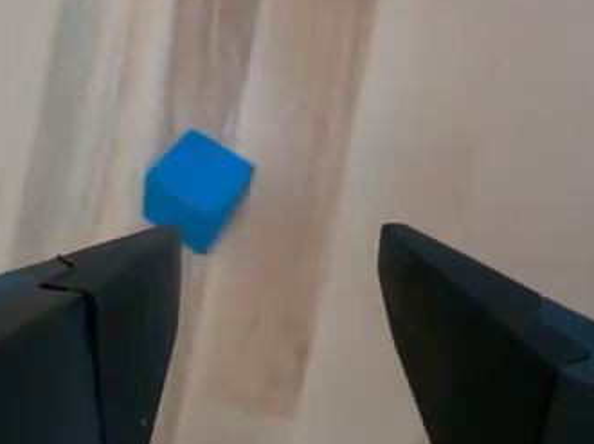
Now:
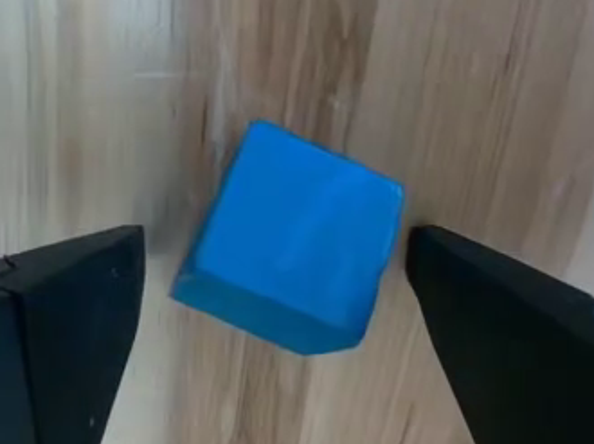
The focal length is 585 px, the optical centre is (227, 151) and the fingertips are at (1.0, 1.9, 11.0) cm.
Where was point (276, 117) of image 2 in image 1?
[200, 127]
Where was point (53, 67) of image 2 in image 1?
[113, 97]
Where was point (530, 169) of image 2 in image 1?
[311, 166]
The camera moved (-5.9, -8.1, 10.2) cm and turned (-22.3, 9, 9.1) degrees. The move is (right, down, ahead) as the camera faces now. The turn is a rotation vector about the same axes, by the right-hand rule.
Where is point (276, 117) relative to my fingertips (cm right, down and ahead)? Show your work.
Same point in image 1: (200, 127)
Lens distortion: small
Without the rotation = (200, 127) rotated by (22.3, -9, -9.1) degrees = (75, -107)
Disparity in y = -107 − 117 = -224 px
Pixels from centre = -107 − 151 = -258 px
Depth = (focal length × move down − pixels from centre × move ahead) / disparity = (585 × (-8.1) − (-258) × 10.2) / (-224) = (-4738.5 − (-2631.6)) / (-224) = -2106.9 / (-224) = 9.4 cm
Right of the camera = (x − centre x) × depth / focal length = (276 − 227) × 9.4 / 585 = 0.8 cm
Down from the camera = (y − centre y) × depth / focal length = (117 − 151) × 9.4 / 585 = -0.5 cm
Offset = (right, down, depth) − fingertips = (0.8, -0.5, 9.4) − (1.0, 1.9, 11.0) = (-0.2, -2.4, -1.6) cm
Between the fingers? no
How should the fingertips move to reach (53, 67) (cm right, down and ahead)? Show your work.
Same point in image 1: (113, 97)
Lens distortion: small
Without the rotation = (113, 97) rotated by (22.3, -9, -9.1) degrees = (-36, -132)
Disparity in y = -132 − 67 = -199 px
Pixels from centre = -132 − 151 = -283 px
Depth = (focal length × move down − pixels from centre × move ahead) / disparity = (585 × (-8.1) − (-283) × 10.2) / (-199) = (-4738.5 − (-2886.6)) / (-199) = -1851.9 / (-199) = 9.3 cm
Right of the camera = (x − centre x) × depth / focal length = (53 − 227) × 9.3 / 585 = -2.8 cm
Down from the camera = (y − centre y) × depth / focal length = (67 − 151) × 9.3 / 585 = -1.3 cm
Offset = (right, down, depth) − fingertips = (-2.8, -1.3, 9.3) − (1.0, 1.9, 11.0) = (-3.8, -3.2, -1.7) cm
Between the fingers? no
